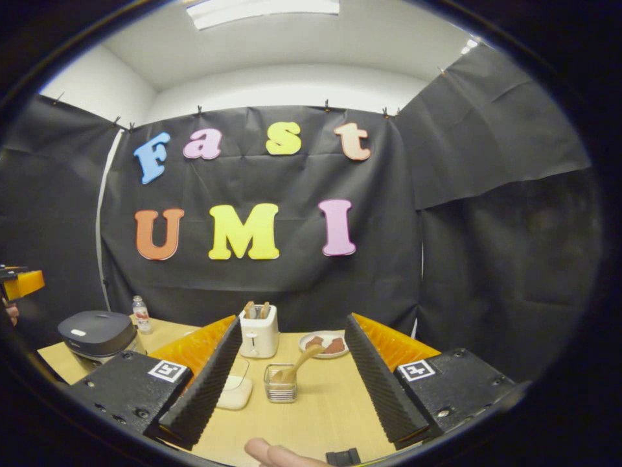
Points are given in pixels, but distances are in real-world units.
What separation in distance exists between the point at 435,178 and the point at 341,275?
0.732 meters

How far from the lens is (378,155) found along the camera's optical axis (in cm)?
109.3

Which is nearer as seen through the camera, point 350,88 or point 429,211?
point 429,211

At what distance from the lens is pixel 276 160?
41.84 inches

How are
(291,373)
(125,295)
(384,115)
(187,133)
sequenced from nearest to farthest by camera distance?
(291,373), (125,295), (187,133), (384,115)

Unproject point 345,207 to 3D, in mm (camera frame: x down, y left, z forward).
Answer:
(-149, -175, 1030)

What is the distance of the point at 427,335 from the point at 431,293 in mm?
258

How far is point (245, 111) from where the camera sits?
3.564ft

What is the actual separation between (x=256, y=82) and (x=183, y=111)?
2.150ft

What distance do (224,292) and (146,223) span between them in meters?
0.590

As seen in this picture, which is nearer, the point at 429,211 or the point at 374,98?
the point at 429,211

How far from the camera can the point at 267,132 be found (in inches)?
42.98

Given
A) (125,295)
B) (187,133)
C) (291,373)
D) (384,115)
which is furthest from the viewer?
(384,115)

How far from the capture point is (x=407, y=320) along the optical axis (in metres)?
0.962

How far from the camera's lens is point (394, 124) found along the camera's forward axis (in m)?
1.178

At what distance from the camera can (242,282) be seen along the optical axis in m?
0.930

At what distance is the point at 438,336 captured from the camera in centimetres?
76.2

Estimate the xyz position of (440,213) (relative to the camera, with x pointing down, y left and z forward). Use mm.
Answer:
(-110, -631, 862)

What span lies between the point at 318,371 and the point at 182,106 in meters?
1.998

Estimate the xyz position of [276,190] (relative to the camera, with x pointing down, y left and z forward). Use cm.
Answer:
(-25.3, 17.2, 104.6)

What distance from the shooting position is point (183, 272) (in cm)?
88.6

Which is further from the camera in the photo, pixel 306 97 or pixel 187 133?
pixel 306 97

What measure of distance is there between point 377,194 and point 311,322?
0.810 metres
